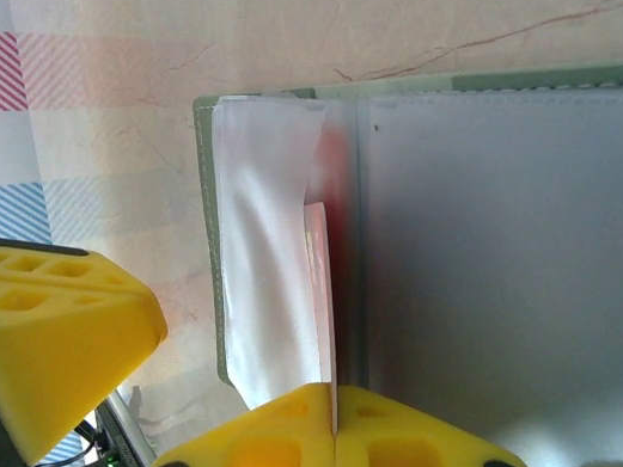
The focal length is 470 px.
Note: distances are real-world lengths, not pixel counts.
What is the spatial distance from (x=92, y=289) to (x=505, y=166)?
0.10m

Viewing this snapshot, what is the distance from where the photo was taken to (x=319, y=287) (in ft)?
0.38

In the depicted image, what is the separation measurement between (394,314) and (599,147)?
0.06 m

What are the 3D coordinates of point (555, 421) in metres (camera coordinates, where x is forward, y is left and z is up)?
(0.079, -0.042, -0.032)

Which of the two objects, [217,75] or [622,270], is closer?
[622,270]

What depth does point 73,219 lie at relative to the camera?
430 millimetres

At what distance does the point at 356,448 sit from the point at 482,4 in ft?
0.24

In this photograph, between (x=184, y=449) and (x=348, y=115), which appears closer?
(x=184, y=449)

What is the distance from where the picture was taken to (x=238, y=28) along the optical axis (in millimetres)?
143

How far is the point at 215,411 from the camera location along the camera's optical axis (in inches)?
8.79

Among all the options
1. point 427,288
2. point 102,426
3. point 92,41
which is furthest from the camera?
point 102,426

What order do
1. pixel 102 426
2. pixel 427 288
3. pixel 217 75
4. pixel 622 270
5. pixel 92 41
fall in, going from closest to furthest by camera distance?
pixel 622 270
pixel 427 288
pixel 217 75
pixel 92 41
pixel 102 426

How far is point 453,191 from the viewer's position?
90mm

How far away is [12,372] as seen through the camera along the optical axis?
103 mm

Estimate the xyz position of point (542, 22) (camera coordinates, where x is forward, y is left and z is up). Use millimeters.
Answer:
(71, -36, 33)

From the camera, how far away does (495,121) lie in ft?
0.26

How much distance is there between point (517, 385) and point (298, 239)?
0.209 ft

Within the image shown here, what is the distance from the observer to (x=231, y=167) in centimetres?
14.8

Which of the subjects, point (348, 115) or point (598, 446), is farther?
point (348, 115)

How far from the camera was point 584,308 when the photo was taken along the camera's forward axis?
71 millimetres

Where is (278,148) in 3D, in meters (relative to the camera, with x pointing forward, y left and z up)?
(0.125, 0.009, 0.023)

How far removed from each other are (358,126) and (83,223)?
0.35m

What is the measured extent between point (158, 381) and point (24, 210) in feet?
1.38
